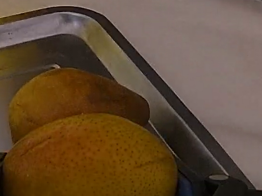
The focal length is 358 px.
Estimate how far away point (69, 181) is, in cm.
10.8
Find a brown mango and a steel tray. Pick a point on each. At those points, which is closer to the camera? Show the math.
Brown mango: pixel (77, 95), depth ≈ 16.8 cm
Steel tray: pixel (82, 23), depth ≈ 28.1 cm
Depths: 16.8 < 28.1
Closer to the camera: brown mango
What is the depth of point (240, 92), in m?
0.259
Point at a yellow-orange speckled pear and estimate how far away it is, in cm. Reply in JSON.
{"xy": [90, 181], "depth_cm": 10.7}
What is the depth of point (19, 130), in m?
0.170
